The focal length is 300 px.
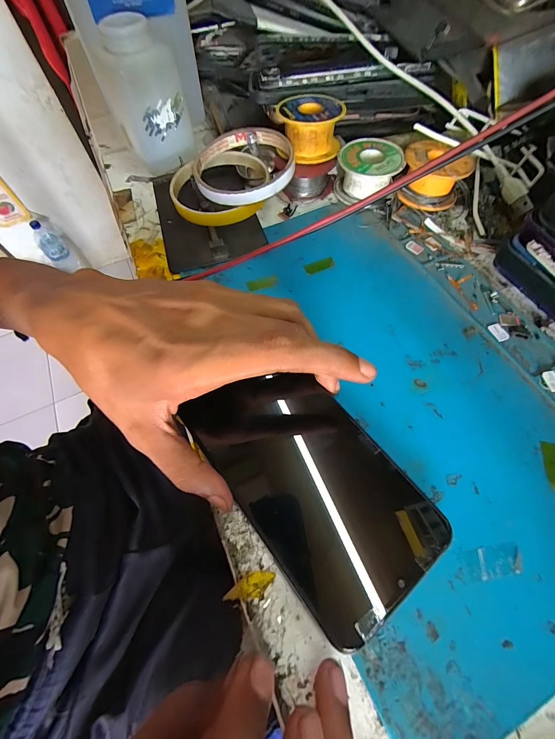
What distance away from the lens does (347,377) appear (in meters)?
0.128

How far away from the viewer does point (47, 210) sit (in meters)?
1.132

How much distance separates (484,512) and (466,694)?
0.072m

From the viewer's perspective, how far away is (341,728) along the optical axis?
0.115 m

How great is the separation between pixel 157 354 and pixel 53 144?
1.398 metres

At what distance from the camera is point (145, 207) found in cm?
26.1

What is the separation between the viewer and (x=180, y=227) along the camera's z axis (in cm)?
24.1

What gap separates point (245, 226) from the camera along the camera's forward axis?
238 millimetres

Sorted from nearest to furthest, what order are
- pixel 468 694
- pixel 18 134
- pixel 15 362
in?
pixel 468 694 < pixel 18 134 < pixel 15 362

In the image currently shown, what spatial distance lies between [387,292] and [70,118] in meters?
1.424

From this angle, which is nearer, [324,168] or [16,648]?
[324,168]

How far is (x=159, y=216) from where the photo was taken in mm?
255

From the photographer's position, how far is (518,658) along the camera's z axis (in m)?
0.138

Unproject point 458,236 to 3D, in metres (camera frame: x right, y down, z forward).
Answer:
(0.144, -0.108, 0.240)

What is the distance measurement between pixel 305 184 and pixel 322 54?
12.4cm

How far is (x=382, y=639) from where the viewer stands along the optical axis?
139 mm

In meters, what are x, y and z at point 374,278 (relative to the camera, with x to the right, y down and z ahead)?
(0.071, -0.069, 0.220)

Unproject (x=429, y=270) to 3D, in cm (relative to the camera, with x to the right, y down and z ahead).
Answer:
(11.2, -7.6, 22.5)

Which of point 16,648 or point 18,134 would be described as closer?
point 16,648

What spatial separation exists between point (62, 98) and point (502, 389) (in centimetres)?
152.4

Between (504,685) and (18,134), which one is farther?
(18,134)

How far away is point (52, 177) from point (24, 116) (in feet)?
0.584

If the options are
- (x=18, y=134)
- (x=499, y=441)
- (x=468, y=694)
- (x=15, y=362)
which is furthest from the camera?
(x=15, y=362)
